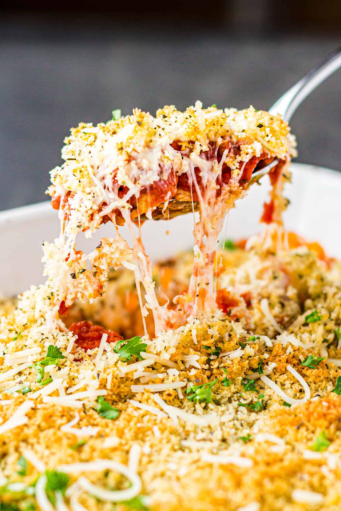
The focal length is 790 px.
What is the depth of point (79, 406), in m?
0.30
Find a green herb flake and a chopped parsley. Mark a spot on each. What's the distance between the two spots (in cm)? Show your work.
Green herb flake: at (130, 348), depth: about 31.7 cm
Chopped parsley: at (48, 361), depth: about 31.6 cm
Difference across the image: about 3.3 cm
Depth difference = 31.7 - 31.6 = 0.1 cm
Straight-line distance = sqrt(difference across the image^2 + depth difference^2) = sqrt(3.3^2 + 0.1^2) = 3.3 cm
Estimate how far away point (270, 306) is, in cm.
37.8
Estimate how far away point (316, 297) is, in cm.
38.5
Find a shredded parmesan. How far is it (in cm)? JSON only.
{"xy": [99, 468], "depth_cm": 27.1}
